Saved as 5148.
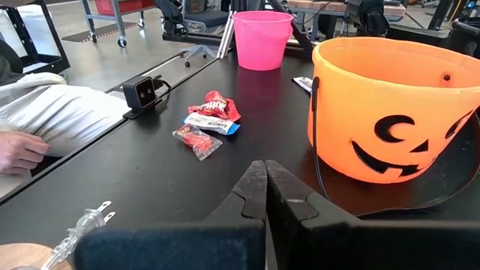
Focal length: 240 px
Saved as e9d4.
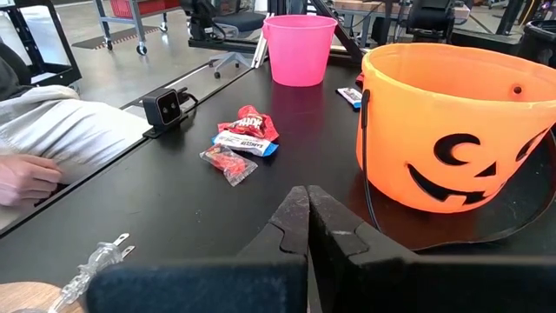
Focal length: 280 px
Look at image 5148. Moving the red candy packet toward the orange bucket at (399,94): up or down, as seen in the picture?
up
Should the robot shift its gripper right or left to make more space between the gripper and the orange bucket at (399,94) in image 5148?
left
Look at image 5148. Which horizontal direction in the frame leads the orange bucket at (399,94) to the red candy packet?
left
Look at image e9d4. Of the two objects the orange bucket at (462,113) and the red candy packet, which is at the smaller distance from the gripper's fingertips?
orange bucket
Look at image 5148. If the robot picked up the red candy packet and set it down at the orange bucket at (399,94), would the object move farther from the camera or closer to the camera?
closer
